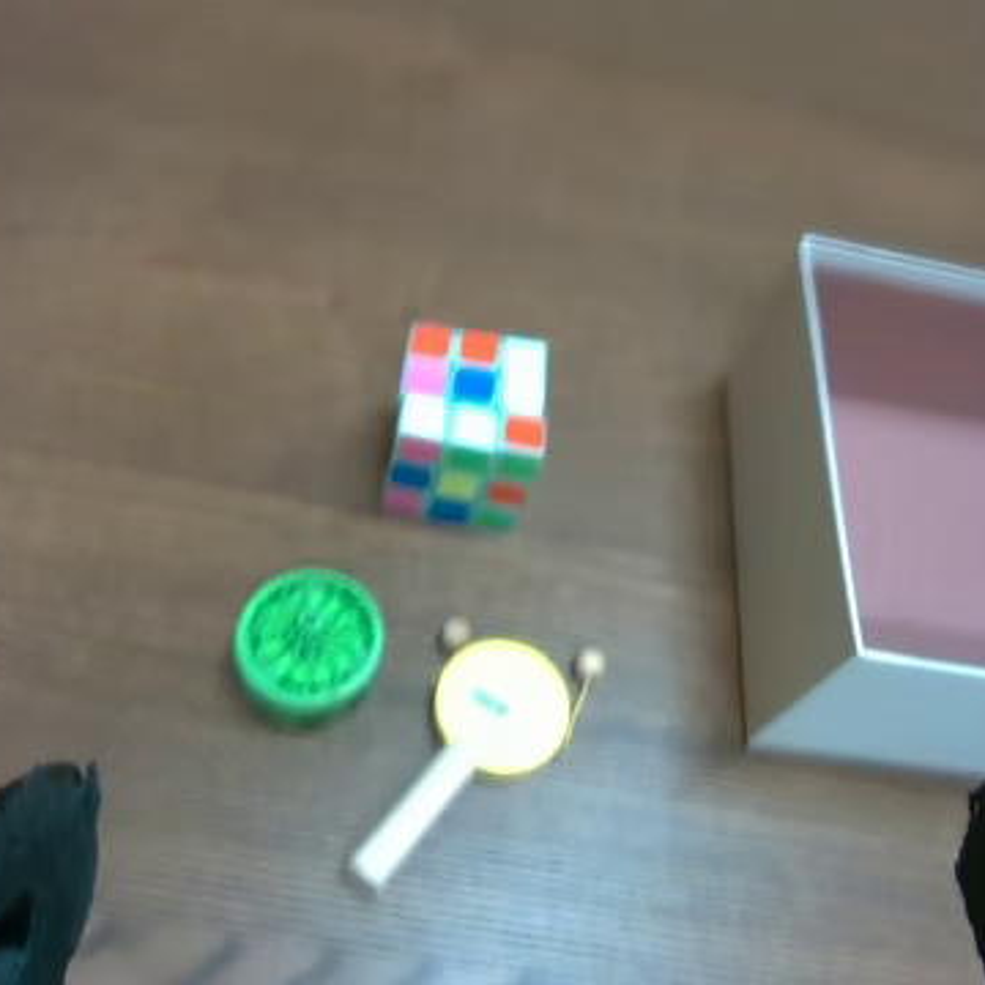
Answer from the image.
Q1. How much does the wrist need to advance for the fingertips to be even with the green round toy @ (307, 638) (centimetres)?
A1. approximately 18.8 cm

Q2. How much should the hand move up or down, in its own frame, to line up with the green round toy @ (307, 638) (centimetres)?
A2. down 11.1 cm

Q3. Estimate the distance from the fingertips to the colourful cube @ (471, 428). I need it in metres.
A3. approximately 0.246 m

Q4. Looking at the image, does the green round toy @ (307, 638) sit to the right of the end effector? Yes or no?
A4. no

